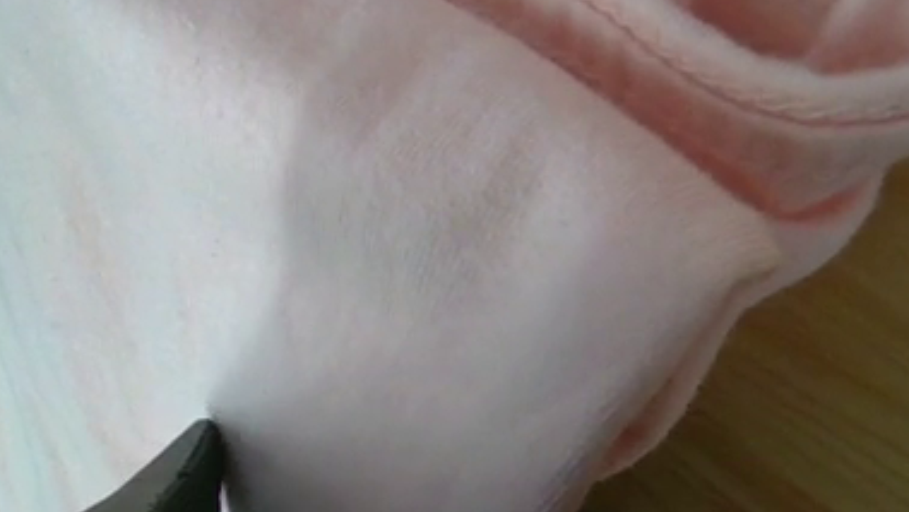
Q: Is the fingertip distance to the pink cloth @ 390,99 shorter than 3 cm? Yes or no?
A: no
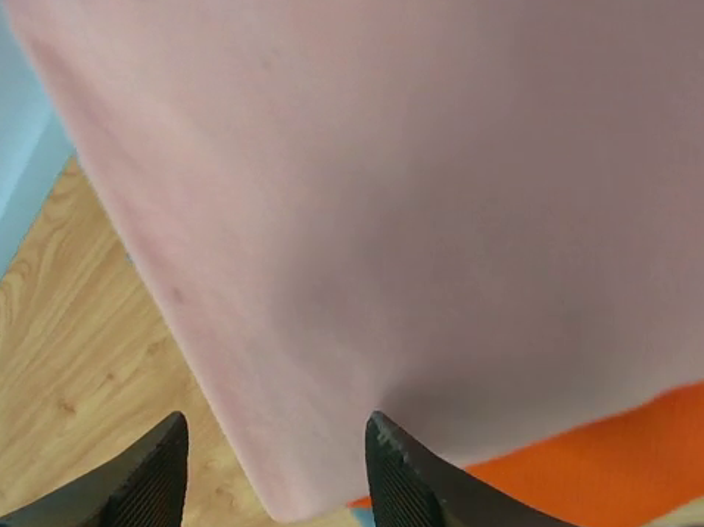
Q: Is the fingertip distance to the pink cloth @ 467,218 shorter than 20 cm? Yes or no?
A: yes
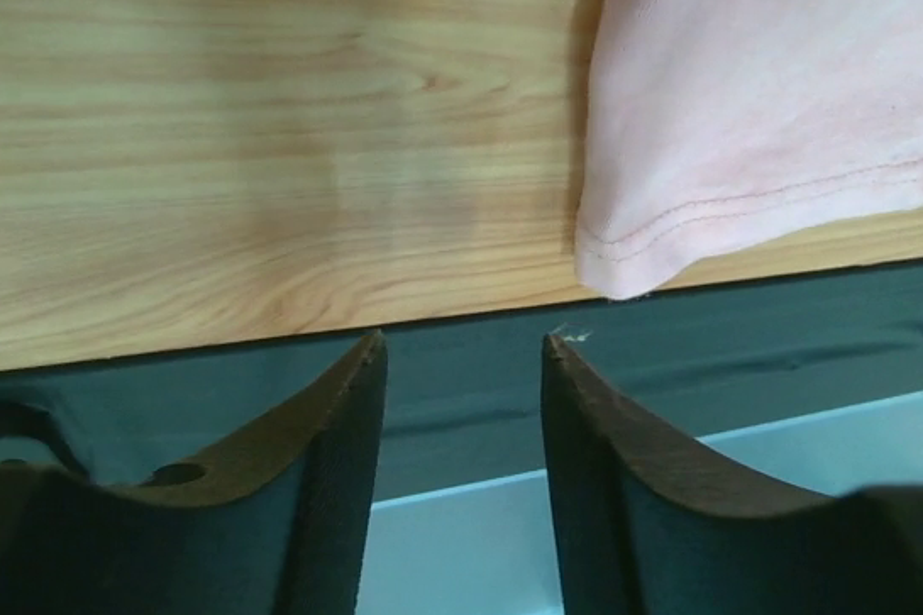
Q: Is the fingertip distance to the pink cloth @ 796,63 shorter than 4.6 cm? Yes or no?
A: no
